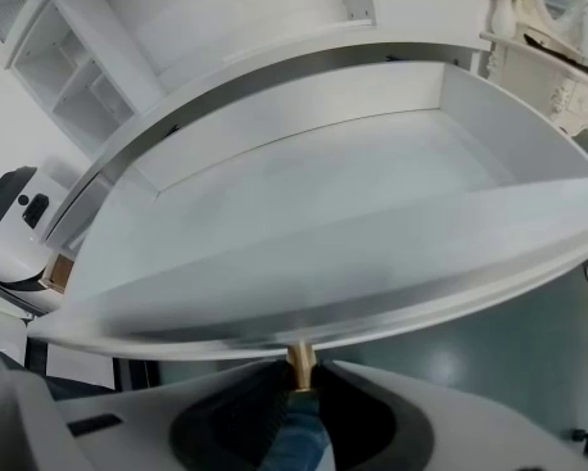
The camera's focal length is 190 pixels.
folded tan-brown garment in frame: NO.
